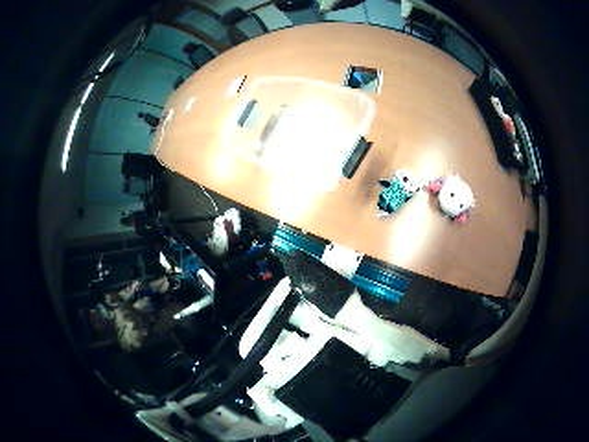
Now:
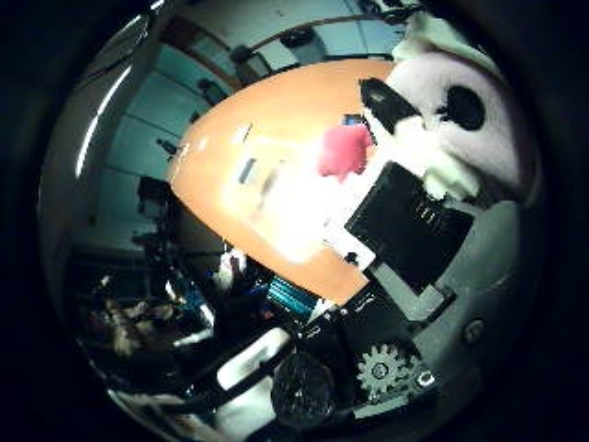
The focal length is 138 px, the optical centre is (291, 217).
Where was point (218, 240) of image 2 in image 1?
[208, 206]
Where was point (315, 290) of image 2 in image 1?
[325, 232]
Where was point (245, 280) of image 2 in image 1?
[241, 243]
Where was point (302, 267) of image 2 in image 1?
[310, 211]
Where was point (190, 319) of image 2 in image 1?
[188, 288]
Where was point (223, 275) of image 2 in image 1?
[218, 239]
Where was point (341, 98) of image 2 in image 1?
[345, 53]
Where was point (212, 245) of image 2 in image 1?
[203, 212]
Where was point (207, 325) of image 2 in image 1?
[207, 290]
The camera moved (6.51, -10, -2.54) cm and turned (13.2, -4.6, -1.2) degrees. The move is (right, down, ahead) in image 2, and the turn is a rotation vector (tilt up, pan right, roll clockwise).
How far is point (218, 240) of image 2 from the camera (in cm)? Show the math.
Same point in image 1: (208, 206)
Lens distortion: too large to triangulate
Estimated depth ≈ 223.7 cm
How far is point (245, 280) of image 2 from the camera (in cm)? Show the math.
Same point in image 1: (241, 243)
Lens distortion: too large to triangulate
Estimated depth ≈ 131.2 cm
